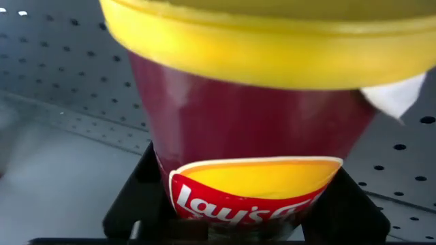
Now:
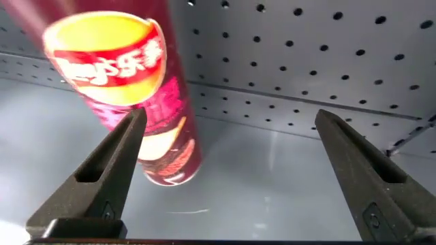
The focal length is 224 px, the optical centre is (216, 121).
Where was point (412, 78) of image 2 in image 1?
out of view
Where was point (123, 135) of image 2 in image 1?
on the gripper
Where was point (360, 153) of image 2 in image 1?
on the gripper
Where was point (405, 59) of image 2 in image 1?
out of view
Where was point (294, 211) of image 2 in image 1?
out of view
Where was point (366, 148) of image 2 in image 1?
on the gripper
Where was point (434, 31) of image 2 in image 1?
out of view
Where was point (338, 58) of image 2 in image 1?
out of view
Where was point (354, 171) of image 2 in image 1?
on the gripper
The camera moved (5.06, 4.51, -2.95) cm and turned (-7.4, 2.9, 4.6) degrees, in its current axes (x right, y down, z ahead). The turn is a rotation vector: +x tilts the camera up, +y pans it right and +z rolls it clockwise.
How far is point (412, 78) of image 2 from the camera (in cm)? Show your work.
Match in image 1: out of view, so can't triangulate
Depth by eye ≈ 18.1 cm
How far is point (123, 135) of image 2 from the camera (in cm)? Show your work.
Match in image 1: it moves with the camera, so can't triangulate
Depth by eye ≈ 9.8 cm
